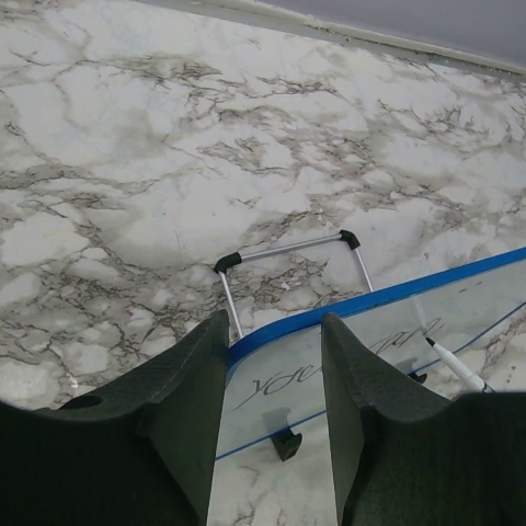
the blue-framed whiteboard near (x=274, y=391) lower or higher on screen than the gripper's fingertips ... lower
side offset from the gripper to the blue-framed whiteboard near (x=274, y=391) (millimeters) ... left: 3
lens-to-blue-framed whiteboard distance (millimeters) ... 214
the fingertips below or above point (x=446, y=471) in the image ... above
